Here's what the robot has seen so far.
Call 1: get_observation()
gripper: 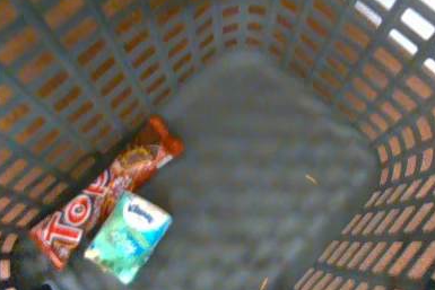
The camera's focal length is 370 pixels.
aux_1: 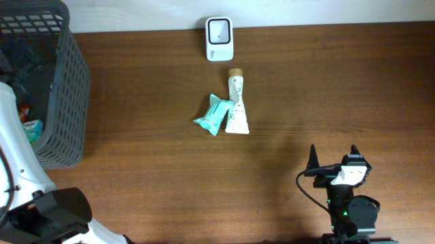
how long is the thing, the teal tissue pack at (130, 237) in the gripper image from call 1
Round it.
3 in
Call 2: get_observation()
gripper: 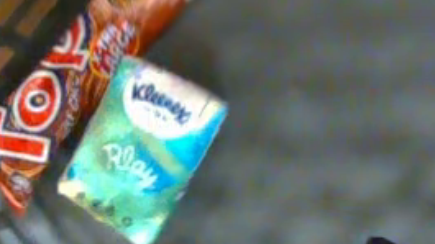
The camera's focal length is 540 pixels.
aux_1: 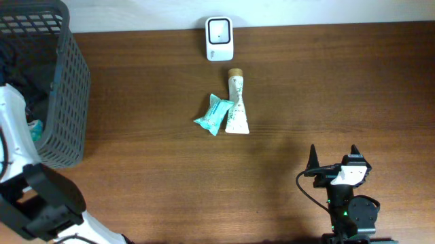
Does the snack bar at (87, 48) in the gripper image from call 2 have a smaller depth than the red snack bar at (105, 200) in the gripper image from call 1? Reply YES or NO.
YES
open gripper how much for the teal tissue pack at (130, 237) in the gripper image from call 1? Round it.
2 in
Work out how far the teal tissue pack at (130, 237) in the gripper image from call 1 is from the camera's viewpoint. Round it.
14 in
